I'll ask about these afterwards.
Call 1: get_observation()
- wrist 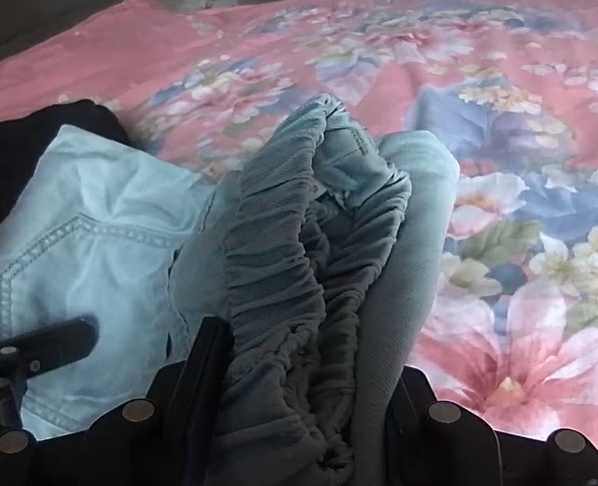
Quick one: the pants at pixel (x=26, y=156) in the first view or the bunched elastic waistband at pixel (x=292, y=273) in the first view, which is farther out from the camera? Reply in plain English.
As for the bunched elastic waistband at pixel (x=292, y=273) in the first view and the pants at pixel (x=26, y=156) in the first view, the farther away is the pants.

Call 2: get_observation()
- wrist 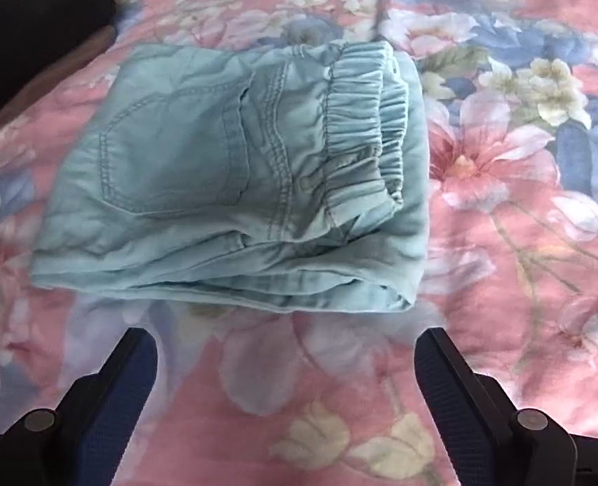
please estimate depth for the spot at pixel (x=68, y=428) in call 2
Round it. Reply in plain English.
Along the camera's viewing axis, the spot at pixel (x=68, y=428) in call 2 is 7 cm out.

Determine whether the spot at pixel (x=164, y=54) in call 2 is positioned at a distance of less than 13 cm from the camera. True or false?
false

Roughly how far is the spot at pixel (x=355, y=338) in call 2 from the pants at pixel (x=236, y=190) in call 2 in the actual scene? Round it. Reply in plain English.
Measured point to point, the spot at pixel (x=355, y=338) in call 2 and the pants at pixel (x=236, y=190) in call 2 are 11 cm apart.

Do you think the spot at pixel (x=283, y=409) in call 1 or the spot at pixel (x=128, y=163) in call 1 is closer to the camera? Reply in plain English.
Comparing the spot at pixel (x=283, y=409) in call 1 with the spot at pixel (x=128, y=163) in call 1, the nearer to the camera is the spot at pixel (x=283, y=409) in call 1.

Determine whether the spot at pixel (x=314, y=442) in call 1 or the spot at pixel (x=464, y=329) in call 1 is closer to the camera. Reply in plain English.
Of the spot at pixel (x=314, y=442) in call 1 and the spot at pixel (x=464, y=329) in call 1, the one in front from the camera's view is the spot at pixel (x=314, y=442) in call 1.

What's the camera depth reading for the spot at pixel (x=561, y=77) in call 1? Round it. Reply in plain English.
The camera's distance to the spot at pixel (x=561, y=77) in call 1 comes out to 39 cm.

